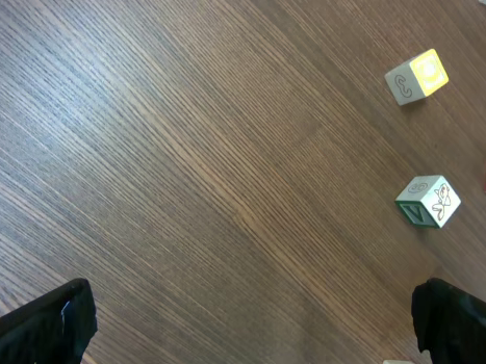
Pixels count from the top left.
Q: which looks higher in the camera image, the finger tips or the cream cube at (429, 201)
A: The cream cube at (429, 201) is higher in the camera image.
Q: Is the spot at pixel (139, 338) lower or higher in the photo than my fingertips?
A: In the photo, the spot at pixel (139, 338) appears lower than the fingertips.
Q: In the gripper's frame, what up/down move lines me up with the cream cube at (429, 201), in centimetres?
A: Shift 5.7cm down.
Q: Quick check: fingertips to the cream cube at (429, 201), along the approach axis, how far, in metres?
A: 0.153m or so.
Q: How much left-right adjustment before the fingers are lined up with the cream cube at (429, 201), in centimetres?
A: 13.1cm right, more or less.
